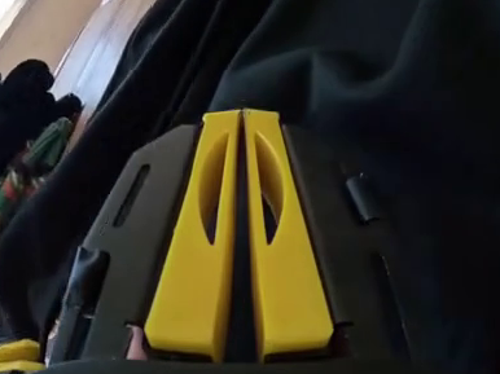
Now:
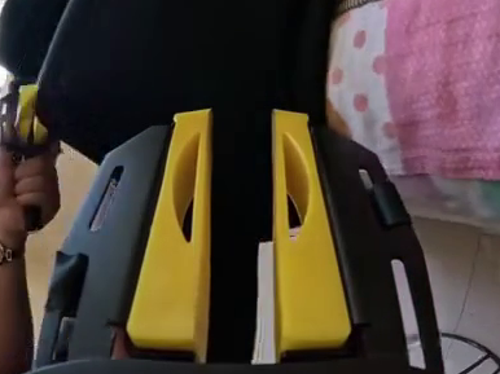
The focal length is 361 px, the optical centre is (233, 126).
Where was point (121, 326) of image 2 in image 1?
on the gripper
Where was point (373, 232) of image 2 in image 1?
on the gripper
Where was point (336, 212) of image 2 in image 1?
on the gripper
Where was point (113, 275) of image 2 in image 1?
on the gripper
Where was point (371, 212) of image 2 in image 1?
on the gripper
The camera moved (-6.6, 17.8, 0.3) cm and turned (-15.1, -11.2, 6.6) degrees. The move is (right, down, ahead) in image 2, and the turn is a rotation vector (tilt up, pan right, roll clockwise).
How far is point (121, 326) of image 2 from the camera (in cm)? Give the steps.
In image 1: it moves with the camera, so can't triangulate
Estimated depth ~ 6.0 cm
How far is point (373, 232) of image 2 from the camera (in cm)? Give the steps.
In image 1: it moves with the camera, so can't triangulate
Estimated depth ~ 7.6 cm
